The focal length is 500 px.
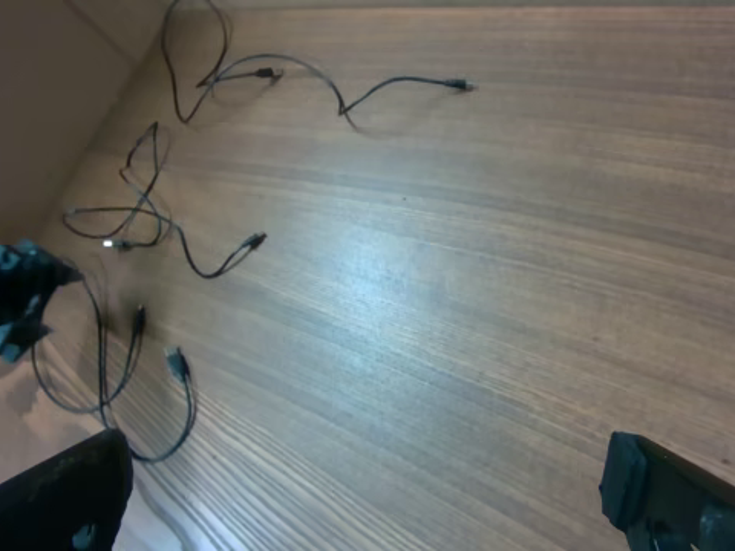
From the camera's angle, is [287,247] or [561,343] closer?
[561,343]

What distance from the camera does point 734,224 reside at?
0.357m

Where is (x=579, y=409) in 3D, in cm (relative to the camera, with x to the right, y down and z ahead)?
(15.5, 9.8, 35.9)

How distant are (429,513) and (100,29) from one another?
0.824m

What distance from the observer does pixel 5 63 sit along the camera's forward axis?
688 mm

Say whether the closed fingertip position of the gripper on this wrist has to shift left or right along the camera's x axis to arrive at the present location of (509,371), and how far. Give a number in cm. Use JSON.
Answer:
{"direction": "right", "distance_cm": 11.1}

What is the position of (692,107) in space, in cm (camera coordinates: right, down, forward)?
(26.9, -13.8, 40.1)

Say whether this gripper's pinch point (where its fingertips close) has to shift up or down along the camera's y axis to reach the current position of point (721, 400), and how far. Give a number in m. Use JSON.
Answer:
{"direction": "down", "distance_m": 0.049}

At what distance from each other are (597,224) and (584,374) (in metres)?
0.124

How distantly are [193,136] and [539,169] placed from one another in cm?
47.2

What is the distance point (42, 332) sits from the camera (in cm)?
58.2

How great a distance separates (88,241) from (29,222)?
14.0 cm

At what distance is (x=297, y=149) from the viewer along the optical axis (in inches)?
23.15

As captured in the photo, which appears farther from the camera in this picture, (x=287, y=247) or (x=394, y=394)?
(x=287, y=247)

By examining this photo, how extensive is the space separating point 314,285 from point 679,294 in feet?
1.041

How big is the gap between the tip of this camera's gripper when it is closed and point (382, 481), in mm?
336

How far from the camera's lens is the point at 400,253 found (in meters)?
0.474

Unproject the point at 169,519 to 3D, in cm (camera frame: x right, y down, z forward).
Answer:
(-19.1, 23.6, 48.0)

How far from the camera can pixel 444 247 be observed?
0.456 m

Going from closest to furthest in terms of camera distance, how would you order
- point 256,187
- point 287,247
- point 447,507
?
point 447,507, point 287,247, point 256,187

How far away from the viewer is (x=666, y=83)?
0.418m

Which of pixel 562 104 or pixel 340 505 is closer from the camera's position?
pixel 340 505

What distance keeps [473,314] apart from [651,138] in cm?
20.8

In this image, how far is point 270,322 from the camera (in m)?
0.513

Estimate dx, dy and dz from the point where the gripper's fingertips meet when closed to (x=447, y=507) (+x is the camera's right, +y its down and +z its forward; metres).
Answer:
(0.060, 0.141, 0.280)

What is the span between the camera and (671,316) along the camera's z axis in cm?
35.4

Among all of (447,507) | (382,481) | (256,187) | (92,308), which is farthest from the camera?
(92,308)
